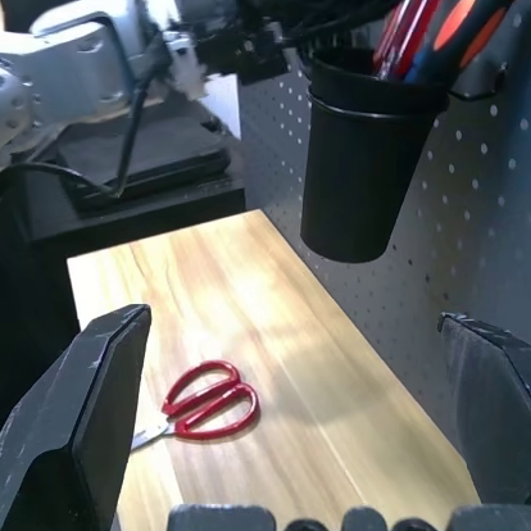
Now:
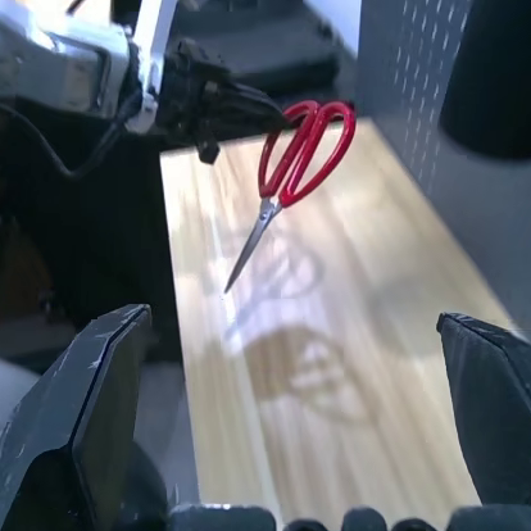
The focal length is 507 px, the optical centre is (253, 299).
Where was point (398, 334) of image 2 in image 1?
[302, 402]
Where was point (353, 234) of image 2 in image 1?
[254, 313]
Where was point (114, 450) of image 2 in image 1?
on the gripper
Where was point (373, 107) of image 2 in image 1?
[262, 198]
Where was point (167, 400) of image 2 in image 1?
hidden
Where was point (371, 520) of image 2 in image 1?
on the gripper
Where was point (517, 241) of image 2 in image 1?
[390, 309]
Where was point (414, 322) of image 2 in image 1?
[316, 390]
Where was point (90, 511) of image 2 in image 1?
on the gripper
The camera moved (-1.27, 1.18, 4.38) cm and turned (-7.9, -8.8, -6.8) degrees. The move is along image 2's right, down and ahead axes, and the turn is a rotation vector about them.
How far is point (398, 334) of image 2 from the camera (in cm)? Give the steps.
Match in image 1: (302, 402)
Lens distortion: small
With the camera's turn undone = (302, 402) rotated by (7.9, 8.8, 6.8) degrees = (372, 342)
Disparity in x = 372 - 398 = -26 px
Pixels from centre = 372 - 253 = 119 px
Depth = (focal length · move right - pixels from centre · move ahead) / disparity = (507 · (-1.27) - 119 · 4.38) / (-26) = (-643.89 - 521.22) / (-26) = -1165.11 / (-26) = 44.8 cm
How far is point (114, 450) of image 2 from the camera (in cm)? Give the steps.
Match in image 1: it moves with the camera, so can't triangulate
Depth ≈ 9.5 cm
